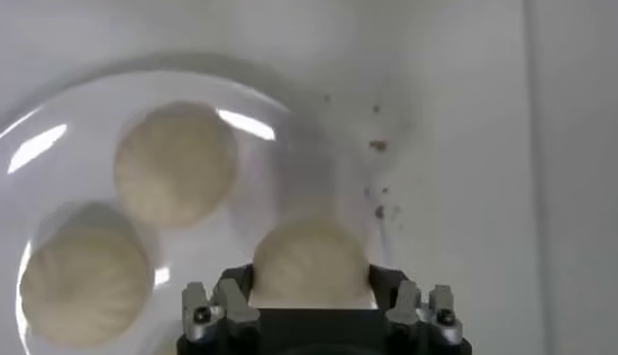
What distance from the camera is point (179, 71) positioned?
0.297 metres

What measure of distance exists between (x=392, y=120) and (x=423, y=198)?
0.075 metres

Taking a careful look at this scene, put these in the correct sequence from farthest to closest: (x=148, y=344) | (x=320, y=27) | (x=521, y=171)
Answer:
(x=521, y=171)
(x=320, y=27)
(x=148, y=344)

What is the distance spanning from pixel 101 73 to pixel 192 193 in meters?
0.119

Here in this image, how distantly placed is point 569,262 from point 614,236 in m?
0.057

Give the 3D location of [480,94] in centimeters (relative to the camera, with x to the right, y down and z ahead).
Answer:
(16.1, -7.7, 35.9)

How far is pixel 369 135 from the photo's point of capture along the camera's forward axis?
0.332 meters

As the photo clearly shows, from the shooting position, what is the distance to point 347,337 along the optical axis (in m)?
0.148

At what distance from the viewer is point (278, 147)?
30.2cm

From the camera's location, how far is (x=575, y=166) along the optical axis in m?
0.372

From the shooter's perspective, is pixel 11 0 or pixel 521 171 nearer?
pixel 11 0

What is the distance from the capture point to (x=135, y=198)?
271mm

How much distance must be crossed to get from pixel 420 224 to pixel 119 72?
28.3 centimetres

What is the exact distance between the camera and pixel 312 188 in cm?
31.7

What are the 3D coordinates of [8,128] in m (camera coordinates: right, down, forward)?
(-0.218, -0.035, 0.260)

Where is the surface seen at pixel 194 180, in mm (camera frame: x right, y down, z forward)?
(-86, 2, 278)

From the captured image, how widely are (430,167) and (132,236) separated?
0.859ft

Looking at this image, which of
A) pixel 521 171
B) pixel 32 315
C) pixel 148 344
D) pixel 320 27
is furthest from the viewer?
pixel 521 171

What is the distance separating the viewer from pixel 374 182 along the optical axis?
0.331m

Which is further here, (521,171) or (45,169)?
(521,171)

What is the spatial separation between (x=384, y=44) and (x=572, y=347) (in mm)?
341

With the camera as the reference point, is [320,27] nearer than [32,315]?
No

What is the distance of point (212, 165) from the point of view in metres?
0.283
